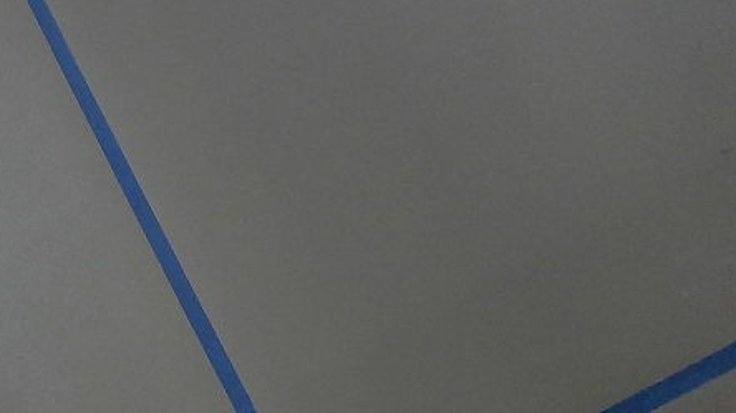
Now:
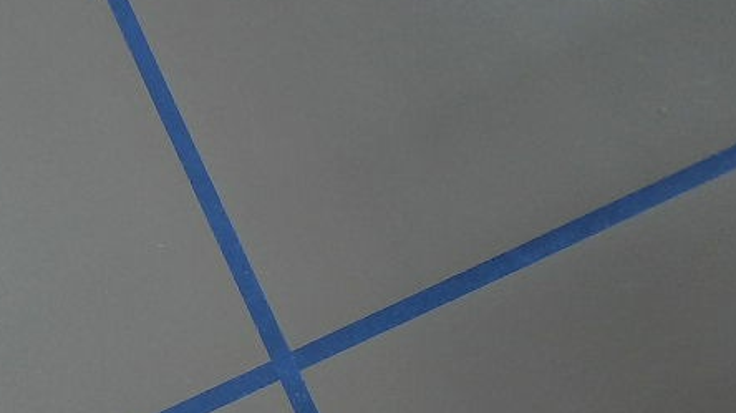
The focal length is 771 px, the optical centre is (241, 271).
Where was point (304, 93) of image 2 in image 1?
[323, 295]
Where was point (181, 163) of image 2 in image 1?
[213, 368]
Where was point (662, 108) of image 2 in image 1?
[682, 293]
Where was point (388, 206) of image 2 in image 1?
[413, 404]
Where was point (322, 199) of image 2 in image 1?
[349, 400]
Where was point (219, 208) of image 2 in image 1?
[252, 411]
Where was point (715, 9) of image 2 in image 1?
[730, 186]
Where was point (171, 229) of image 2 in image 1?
out of view
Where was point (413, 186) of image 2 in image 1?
[436, 383]
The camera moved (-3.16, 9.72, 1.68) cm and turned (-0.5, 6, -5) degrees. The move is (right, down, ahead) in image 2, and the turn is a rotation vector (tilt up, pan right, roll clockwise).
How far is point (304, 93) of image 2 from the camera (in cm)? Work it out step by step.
In image 1: (323, 295)
Lens distortion: small
Corrected for the turn = (323, 295) rotated by (0.5, -6, 5) degrees = (240, 292)
Shift in y = 292 - 93 = 199 px
Pixels from centre = 292 - 271 = 21 px
Depth = (focal length × move down - pixels from centre × move ahead) / shift = (771 × 9.72 - 21 × 1.68) / 199 = (7494.12 - 35.28) / 199 = 7458.84 / 199 = 37.5 cm
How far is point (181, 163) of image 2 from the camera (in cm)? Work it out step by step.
In image 1: (213, 368)
Lens distortion: small
Corrected for the turn = (213, 368) rotated by (0.5, -6, 5) degrees = (124, 356)
Shift in y = 356 - 163 = 193 px
Pixels from centre = 356 - 271 = 85 px
Depth = (focal length × move down - pixels from centre × move ahead) / shift = (771 × 9.72 - 85 × 1.68) / 193 = (7494.12 - 142.8) / 193 = 7351.32 / 193 = 38.1 cm
